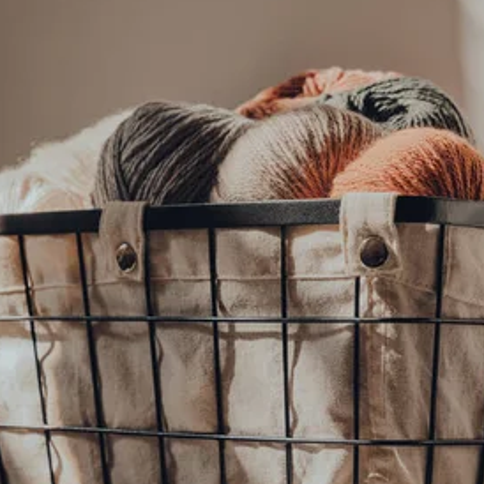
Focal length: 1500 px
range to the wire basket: 737 mm
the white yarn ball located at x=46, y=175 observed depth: 871 mm
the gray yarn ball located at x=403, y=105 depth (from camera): 818 mm
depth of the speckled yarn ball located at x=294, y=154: 754 mm
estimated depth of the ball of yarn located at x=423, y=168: 728 mm
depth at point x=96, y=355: 800 mm
